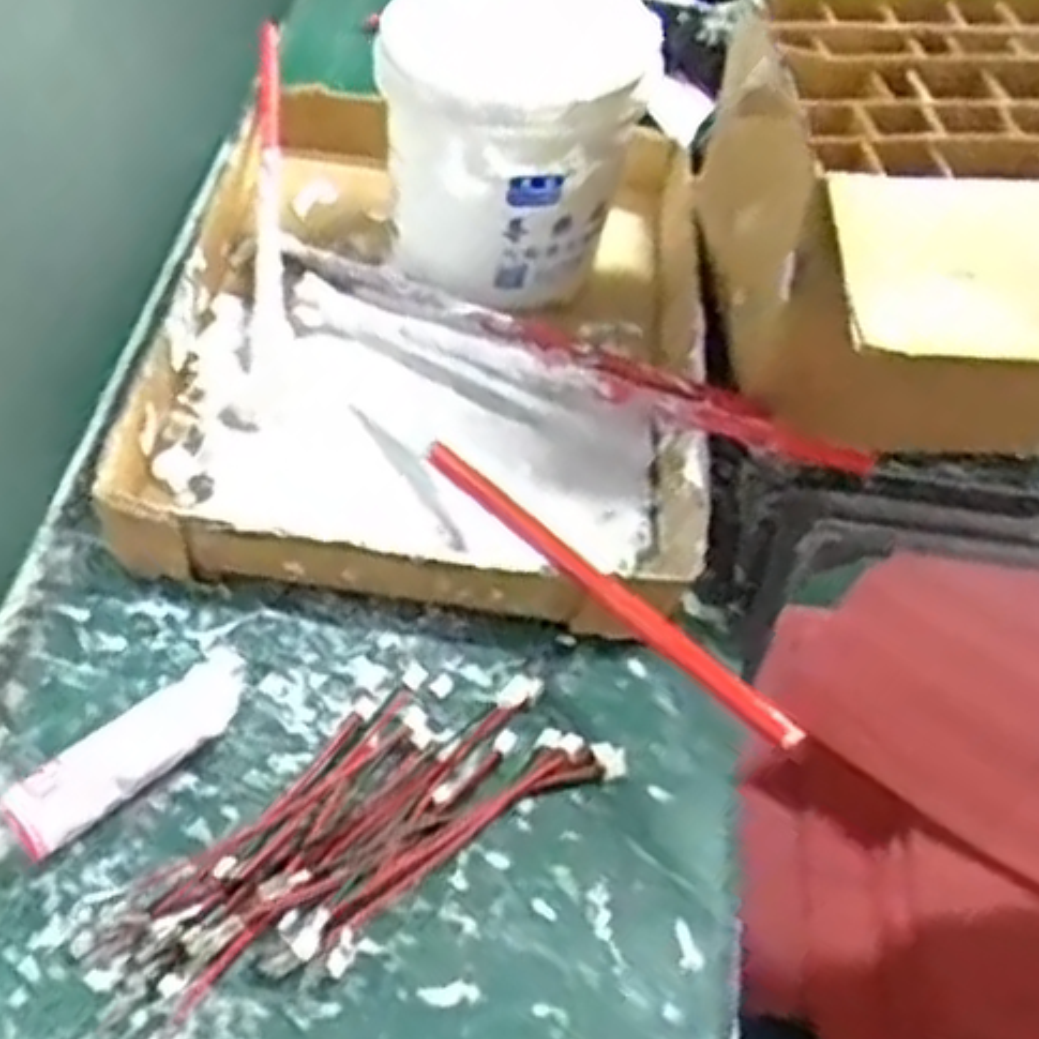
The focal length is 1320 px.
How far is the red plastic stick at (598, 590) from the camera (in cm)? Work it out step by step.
Endpoints: (428, 449), (797, 744)
True span ≈ 16.9 cm
Apparent span = √((797 − 428)² + (744 − 449)²) = 472 px
Depth = focal length × true span / apparent span = 1320 × 16.9 / 472 = 47.3 cm
